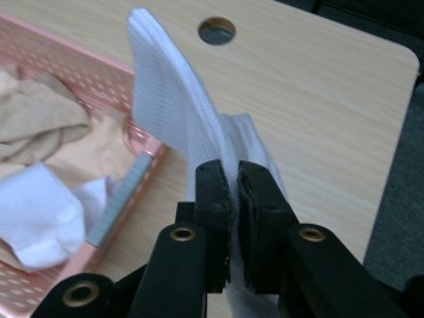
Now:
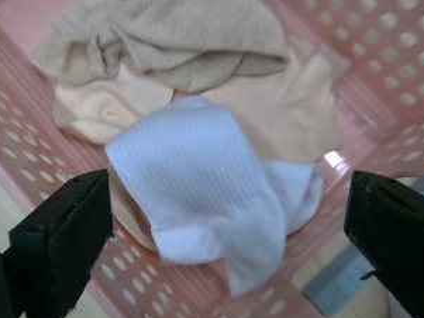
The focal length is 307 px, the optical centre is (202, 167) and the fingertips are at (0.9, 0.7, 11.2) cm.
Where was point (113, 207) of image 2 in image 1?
out of view
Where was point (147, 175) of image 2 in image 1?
out of view
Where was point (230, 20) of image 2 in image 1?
[44, 113]
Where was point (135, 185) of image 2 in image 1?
out of view
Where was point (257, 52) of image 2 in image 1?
[67, 126]
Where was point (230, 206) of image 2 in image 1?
[59, 217]
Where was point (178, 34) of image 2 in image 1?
[13, 131]
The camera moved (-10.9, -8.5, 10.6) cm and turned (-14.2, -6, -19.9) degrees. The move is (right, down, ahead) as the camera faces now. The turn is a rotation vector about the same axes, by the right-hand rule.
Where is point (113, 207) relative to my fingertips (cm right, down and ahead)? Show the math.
Match in image 1: out of view, so can't triangulate
Depth ≈ 19.2 cm
Right of the camera = (x − centre x) × depth ÷ focal length = (113 − 202) × 19.2 ÷ 307 = -5.6 cm
Down from the camera = (y − centre y) × depth ÷ focal length = (207 − 167) × 19.2 ÷ 307 = 2.5 cm
Offset = (right, down, depth) − fingertips = (-5.6, 2.5, 19.2) − (0.9, 0.7, 11.2) = (-6.5, 1.8, 8.0) cm
Is that point where the fingertips would close? no
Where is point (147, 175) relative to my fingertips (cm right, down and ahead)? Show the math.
Match in image 1: out of view, so can't triangulate
Depth ≈ 16.4 cm
Right of the camera = (x − centre x) × depth ÷ focal length = (147 − 202) × 16.4 ÷ 307 = -2.9 cm
Down from the camera = (y − centre y) × depth ÷ focal length = (175 − 167) × 16.4 ÷ 307 = 0.4 cm
Offset = (right, down, depth) − fingertips = (-2.9, 0.4, 16.4) − (0.9, 0.7, 11.2) = (-3.8, -0.3, 5.2) cm
Is that point where the fingertips would close? no
